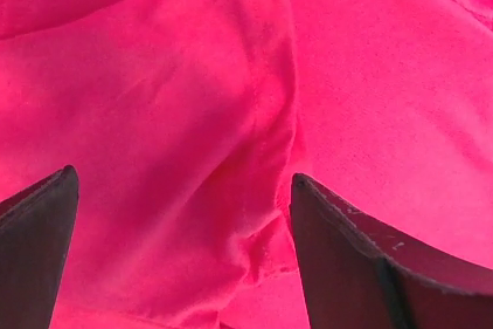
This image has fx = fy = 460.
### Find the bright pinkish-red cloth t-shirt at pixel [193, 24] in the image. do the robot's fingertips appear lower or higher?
lower

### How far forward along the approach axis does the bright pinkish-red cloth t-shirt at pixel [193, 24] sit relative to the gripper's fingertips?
~6.5 cm

